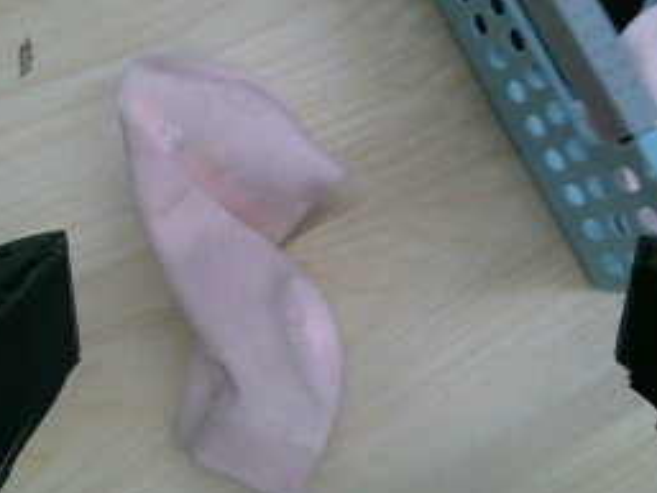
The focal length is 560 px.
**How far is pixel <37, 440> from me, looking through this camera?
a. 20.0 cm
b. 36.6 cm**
a.

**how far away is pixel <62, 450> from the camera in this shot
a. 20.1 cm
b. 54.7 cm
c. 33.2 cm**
a.

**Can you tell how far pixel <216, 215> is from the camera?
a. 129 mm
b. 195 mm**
b.

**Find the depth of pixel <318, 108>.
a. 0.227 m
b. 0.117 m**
a.

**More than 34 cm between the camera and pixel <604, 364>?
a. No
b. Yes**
a.

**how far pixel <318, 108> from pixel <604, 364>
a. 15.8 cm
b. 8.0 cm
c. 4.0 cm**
a.

